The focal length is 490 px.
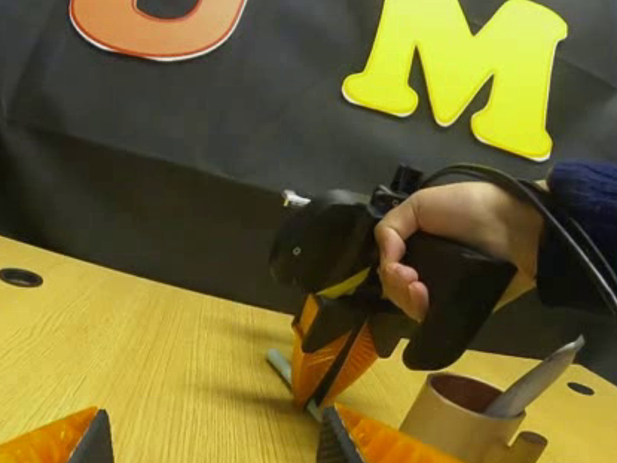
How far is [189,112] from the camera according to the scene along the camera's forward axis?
0.595 metres

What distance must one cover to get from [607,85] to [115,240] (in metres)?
0.827

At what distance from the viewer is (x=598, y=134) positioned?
65.5 centimetres

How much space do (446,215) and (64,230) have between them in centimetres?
52.2

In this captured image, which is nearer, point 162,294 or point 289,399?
point 289,399

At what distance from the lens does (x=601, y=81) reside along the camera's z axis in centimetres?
65.2

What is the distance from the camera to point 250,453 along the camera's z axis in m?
0.283

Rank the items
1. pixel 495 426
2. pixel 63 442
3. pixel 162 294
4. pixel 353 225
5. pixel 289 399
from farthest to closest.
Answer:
1. pixel 162 294
2. pixel 289 399
3. pixel 353 225
4. pixel 495 426
5. pixel 63 442

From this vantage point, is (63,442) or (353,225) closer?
(63,442)

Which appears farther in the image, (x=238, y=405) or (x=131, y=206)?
(x=131, y=206)

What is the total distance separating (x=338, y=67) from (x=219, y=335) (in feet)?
1.400

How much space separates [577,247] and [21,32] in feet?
2.277

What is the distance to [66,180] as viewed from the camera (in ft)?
1.880

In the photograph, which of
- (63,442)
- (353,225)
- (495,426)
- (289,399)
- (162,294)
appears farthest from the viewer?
(162,294)

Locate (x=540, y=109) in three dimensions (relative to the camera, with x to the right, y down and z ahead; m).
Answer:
(0.362, -0.205, 0.646)

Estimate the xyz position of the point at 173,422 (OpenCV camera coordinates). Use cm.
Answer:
(-8.7, 14.7, 28.9)

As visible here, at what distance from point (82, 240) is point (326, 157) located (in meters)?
0.356

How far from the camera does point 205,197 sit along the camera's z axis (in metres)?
0.609

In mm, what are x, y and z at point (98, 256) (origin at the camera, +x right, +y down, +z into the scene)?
(-284, 40, 603)

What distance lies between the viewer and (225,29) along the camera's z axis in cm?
59.9

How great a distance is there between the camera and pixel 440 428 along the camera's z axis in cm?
24.9

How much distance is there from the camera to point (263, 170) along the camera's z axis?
61.6 cm

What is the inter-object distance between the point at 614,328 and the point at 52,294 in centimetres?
91.9
